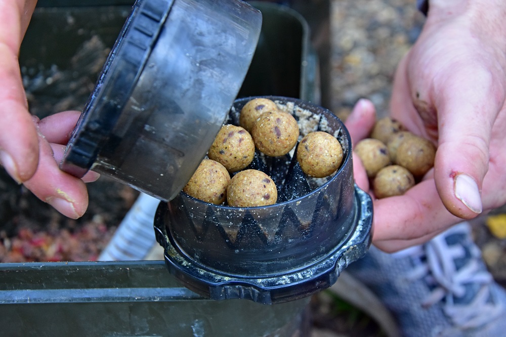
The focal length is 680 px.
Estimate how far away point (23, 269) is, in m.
0.224
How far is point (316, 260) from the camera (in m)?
0.226
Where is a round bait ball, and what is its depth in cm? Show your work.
Position in the image: (251, 190)
Endpoints: (226, 190), (276, 188)
Size in pixels = sqrt((276 - 226)**2 + (190 - 188)**2) = 50 px
Actual size ~ 1.7 cm
Depth = focal length * actual size / size in pixels = 680 * 1.7 / 50 = 23.1 cm
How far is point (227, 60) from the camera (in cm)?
20.1
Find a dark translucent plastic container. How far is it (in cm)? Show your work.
Position in the image: (271, 231)
Endpoints: (173, 272), (358, 188)
Size in pixels = sqrt((358 - 173)**2 + (272 - 188)**2) = 203 px
Actual size ~ 6.6 cm
Depth = focal length * actual size / size in pixels = 680 * 6.6 / 203 = 22.1 cm
